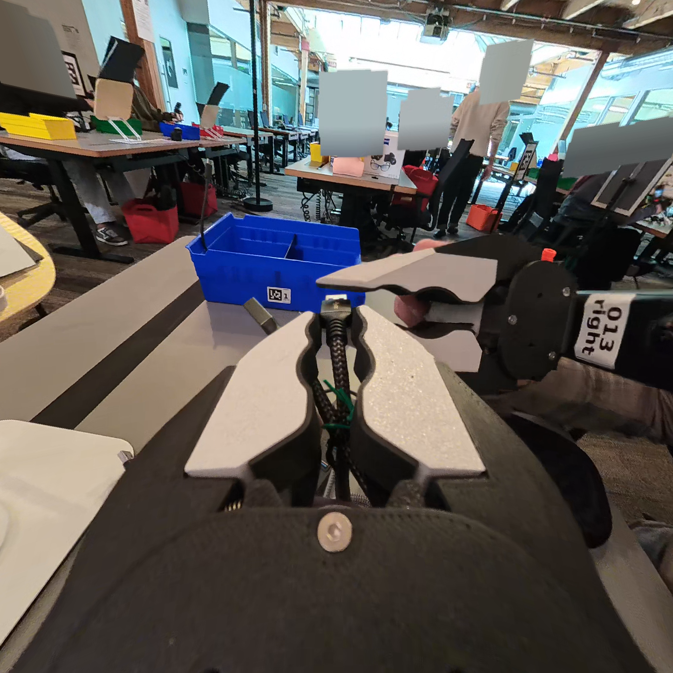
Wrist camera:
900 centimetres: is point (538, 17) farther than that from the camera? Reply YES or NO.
NO
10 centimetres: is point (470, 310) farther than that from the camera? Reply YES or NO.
YES
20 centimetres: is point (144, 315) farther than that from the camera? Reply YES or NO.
YES
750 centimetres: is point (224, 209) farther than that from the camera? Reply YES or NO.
NO
